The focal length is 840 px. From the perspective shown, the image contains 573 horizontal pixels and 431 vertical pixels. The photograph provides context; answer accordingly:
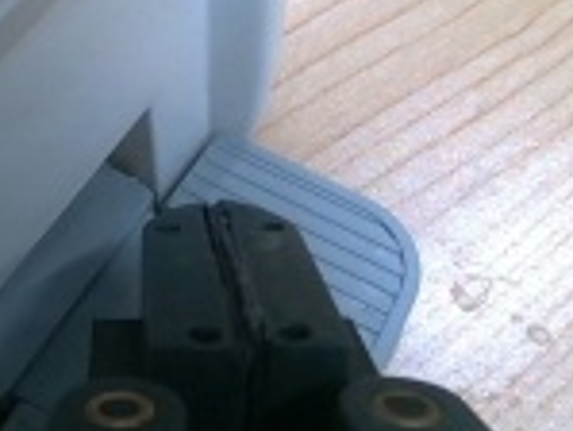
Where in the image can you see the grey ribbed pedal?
(332,248)

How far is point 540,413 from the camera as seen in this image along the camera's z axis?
12.1 cm

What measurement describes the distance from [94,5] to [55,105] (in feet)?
0.035

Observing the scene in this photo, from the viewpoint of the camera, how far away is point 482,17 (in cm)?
15.8

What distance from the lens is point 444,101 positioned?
0.147 meters

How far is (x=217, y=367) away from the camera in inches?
2.90

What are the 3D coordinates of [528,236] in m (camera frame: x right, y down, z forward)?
(0.036, 0.003, 0.135)

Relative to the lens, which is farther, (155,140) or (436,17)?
(436,17)

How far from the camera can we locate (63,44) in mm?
79

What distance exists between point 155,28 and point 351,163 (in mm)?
52

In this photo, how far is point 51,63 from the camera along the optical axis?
78 mm

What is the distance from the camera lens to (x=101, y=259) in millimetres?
98

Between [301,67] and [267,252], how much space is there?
67 millimetres

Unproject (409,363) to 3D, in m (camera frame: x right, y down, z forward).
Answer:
(0.017, 0.021, 0.123)

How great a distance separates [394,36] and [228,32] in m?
0.049

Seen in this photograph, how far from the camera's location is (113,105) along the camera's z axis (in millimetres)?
96

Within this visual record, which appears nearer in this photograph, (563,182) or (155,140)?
(155,140)
